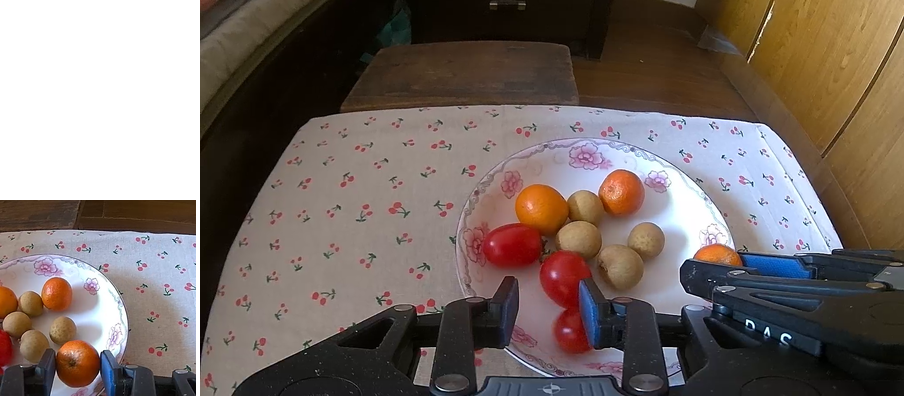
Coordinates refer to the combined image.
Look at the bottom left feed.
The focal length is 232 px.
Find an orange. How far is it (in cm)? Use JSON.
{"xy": [77, 363], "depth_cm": 13.3}
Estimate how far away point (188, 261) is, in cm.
26.9
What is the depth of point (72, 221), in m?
0.35
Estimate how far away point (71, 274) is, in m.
0.25
